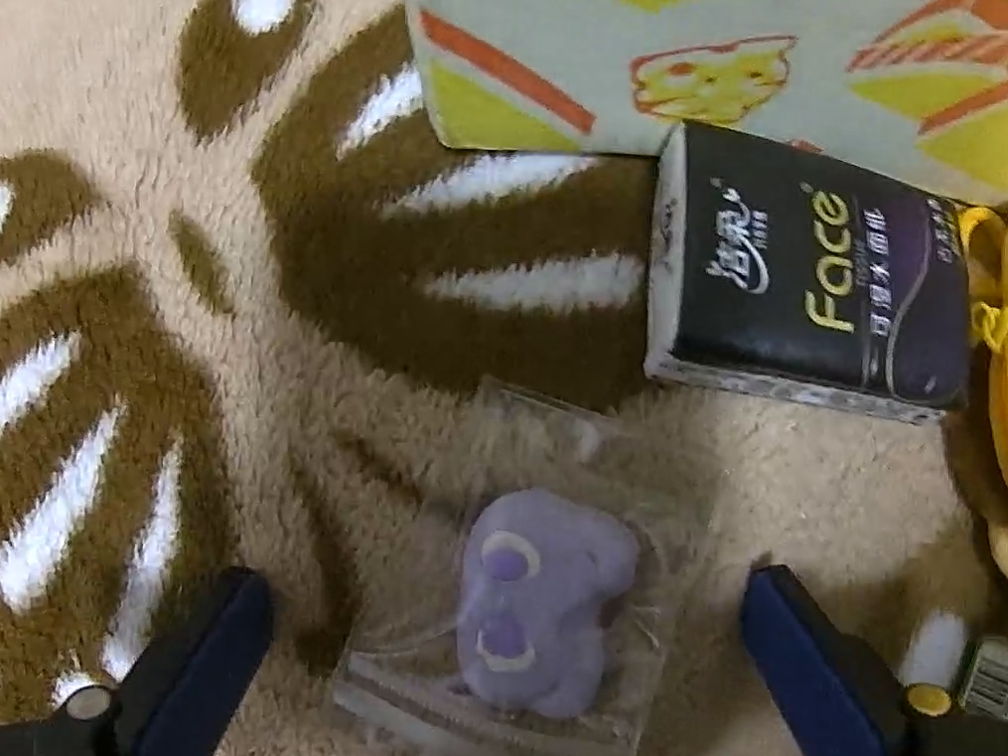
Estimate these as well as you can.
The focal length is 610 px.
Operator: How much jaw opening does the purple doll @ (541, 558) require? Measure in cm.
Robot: 2.5 cm
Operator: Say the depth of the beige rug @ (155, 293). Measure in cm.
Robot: 11.6 cm
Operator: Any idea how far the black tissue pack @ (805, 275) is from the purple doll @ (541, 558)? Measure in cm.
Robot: 6.6 cm
